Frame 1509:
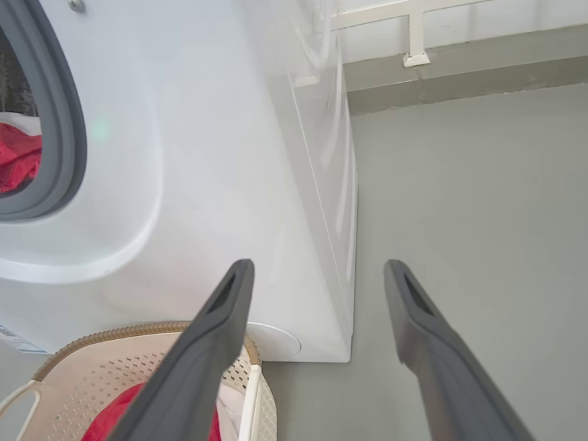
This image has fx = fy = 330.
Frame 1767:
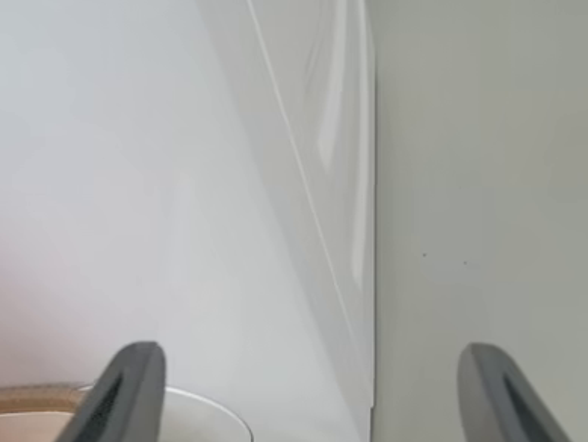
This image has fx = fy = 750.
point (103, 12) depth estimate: 0.217 m
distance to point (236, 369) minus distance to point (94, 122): 0.102 m
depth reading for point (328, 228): 0.358 m
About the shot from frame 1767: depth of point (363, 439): 0.398 m
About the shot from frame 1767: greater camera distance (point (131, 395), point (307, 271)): point (307, 271)
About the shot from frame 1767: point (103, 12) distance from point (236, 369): 0.185 m
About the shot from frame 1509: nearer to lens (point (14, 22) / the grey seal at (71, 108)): point (14, 22)
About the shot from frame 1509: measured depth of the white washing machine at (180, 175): 0.245 m
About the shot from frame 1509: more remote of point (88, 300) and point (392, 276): point (88, 300)
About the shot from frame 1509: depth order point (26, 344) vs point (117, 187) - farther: point (26, 344)
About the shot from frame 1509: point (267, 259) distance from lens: 0.296 m
